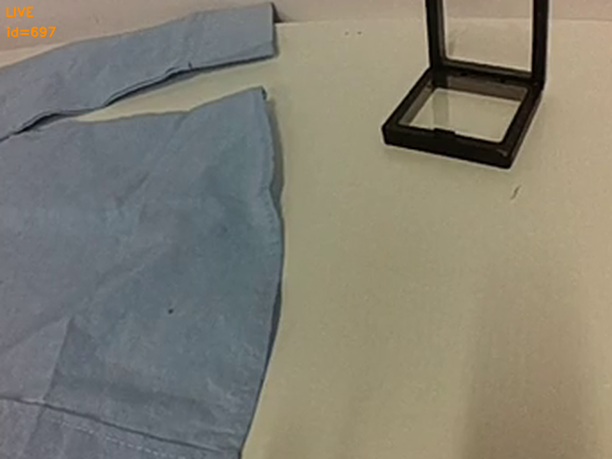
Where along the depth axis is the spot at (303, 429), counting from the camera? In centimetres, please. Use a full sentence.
The depth of the spot at (303, 429) is 20 cm.
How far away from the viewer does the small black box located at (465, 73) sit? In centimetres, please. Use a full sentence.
The depth of the small black box located at (465, 73) is 34 cm.
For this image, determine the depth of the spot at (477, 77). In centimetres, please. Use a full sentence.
The picture puts the spot at (477, 77) at a depth of 34 cm.
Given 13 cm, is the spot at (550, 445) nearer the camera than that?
no
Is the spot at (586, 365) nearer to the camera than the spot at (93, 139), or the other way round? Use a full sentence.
When the spot at (93, 139) and the spot at (586, 365) are compared by distance to the camera, the closer is the spot at (586, 365).
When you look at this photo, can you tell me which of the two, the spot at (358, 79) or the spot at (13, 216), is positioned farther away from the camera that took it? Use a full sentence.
Comparing how far the spot at (358, 79) and the spot at (13, 216) are from the camera, the farther is the spot at (358, 79).
